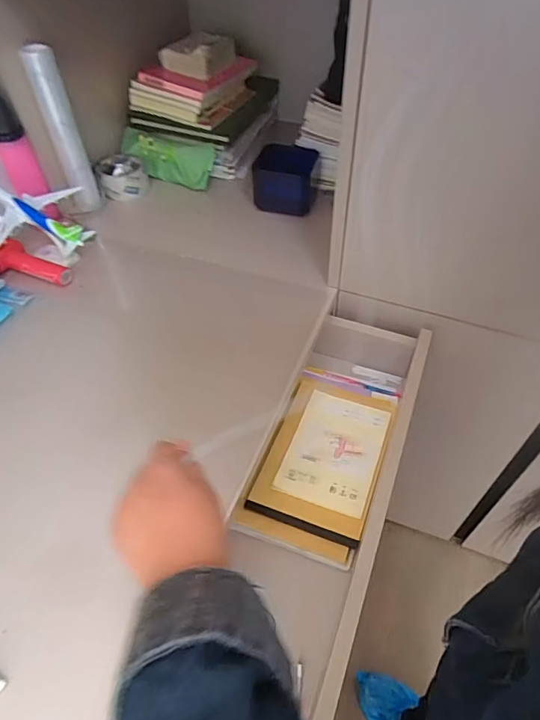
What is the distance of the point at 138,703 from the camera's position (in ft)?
0.719

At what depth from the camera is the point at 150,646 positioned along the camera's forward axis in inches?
9.06

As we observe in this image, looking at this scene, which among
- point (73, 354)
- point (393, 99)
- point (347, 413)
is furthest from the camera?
point (73, 354)

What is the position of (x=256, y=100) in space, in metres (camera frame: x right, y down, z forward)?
(-0.026, -0.581, 1.074)

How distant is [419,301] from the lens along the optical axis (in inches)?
27.42

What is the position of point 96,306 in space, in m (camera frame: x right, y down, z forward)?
(-0.281, -0.086, 0.780)

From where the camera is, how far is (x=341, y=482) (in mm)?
615

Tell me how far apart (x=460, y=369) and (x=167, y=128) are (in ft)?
2.349

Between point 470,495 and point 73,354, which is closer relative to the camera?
point 73,354

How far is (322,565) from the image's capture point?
576 millimetres

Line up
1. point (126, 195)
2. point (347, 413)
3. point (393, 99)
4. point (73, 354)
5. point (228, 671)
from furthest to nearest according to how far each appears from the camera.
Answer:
point (126, 195), point (73, 354), point (347, 413), point (393, 99), point (228, 671)

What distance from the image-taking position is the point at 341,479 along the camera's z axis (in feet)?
2.026

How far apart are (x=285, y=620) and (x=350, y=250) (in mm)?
487

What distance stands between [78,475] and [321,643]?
521 mm

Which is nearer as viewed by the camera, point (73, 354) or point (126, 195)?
point (73, 354)

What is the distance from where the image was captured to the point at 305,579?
57.0 cm

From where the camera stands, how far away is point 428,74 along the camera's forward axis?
0.361m

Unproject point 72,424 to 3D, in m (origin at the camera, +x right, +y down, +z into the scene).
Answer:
(-0.334, 0.111, 0.809)

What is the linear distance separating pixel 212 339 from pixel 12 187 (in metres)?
0.397

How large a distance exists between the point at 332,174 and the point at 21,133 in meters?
0.531

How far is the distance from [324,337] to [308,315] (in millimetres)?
63

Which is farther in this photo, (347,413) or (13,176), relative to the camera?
(13,176)

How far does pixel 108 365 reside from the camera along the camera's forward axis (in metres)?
0.809
